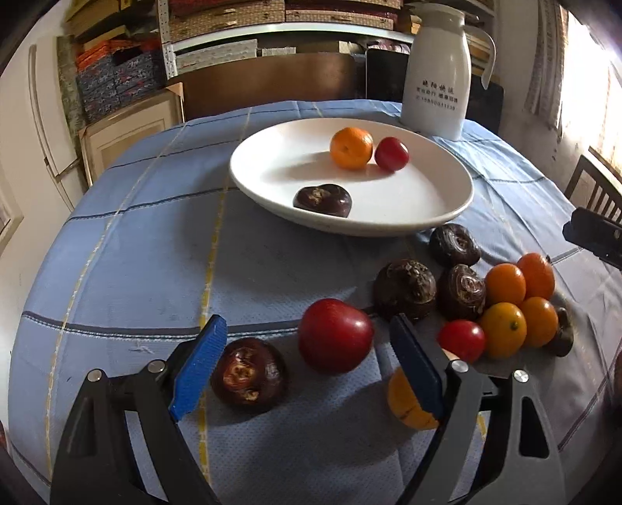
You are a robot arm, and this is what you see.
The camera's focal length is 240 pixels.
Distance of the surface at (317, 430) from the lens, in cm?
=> I'd estimate 9.8 centimeters.
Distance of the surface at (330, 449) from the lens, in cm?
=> I'd estimate 9.1 centimeters.
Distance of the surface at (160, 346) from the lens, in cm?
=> I'd estimate 12.9 centimeters.
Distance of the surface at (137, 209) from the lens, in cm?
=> I'd estimate 23.3 centimeters.
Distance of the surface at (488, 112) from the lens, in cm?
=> I'd estimate 99.9 centimeters.
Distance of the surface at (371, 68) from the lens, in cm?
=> I'd estimate 83.7 centimeters.
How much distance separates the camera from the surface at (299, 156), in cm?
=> About 27.8 centimeters.
